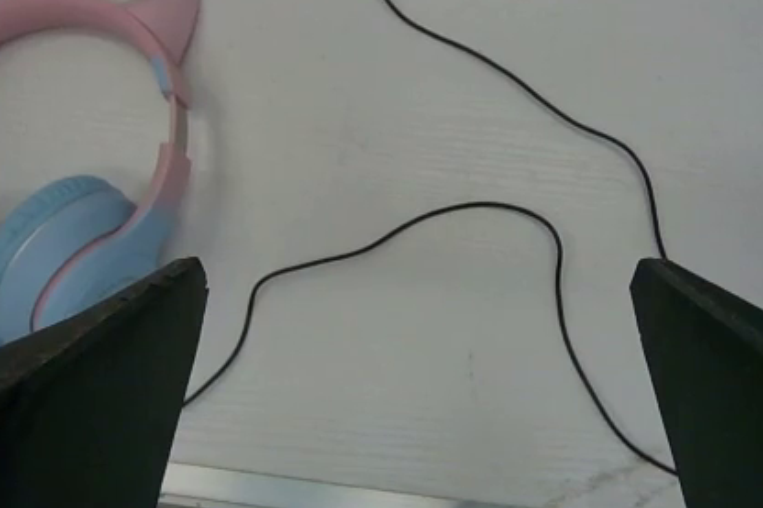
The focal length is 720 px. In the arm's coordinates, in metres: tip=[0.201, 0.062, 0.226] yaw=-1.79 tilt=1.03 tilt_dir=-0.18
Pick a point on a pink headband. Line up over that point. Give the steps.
Pink headband: pixel (156, 22)
Going straight down, the gripper lands at: (451, 285)
Gap right in the picture ≈ -0.170 m
Gap up in the picture ≈ 0.153 m
Picture right, in the arm's axes = (cos(yaw), sin(yaw)) = (cos(-1.79), sin(-1.79)) = (-0.217, -0.976)
Picture up, in the arm's axes = (-sin(yaw), cos(yaw)) = (0.976, -0.217)
Move = gap right × picture right + gap up × picture up = -0.170 × (-0.217, -0.976) + 0.153 × (0.976, -0.217) = (0.186, 0.133) m
Goal = tip + move = (0.201, 0.062) + (0.186, 0.133) = (0.387, 0.195) m
Length of the move = √(0.186² + 0.133²) = 0.229 m
Lined up already (within 0.02 m)? 0.229 ≥ 0.02, so no
